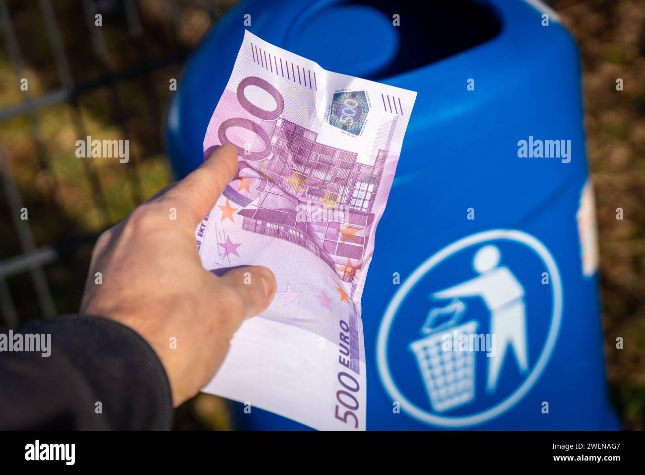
The purple banknote @ 302,225 is how far from the point at 265,371? Roughly is fine. -> Approximately 7 cm.
At what distance from the camera does the purple banknote @ 302,225 appear? Roughly is fine. -> Approximately 46 cm.
What is the distance between the point at 250,303 and the point at 131,327, measured point to point? Roughly is fine. -> Approximately 5 cm.
Depth reading at the point at 548,180? Roughly is fine. -> Approximately 48 cm.
Are the camera and the point at 131,327 separated by more than 80 cm? Return a boolean. -> False
Find the depth of the point at 250,303. Roughly is fine. -> Approximately 44 cm.
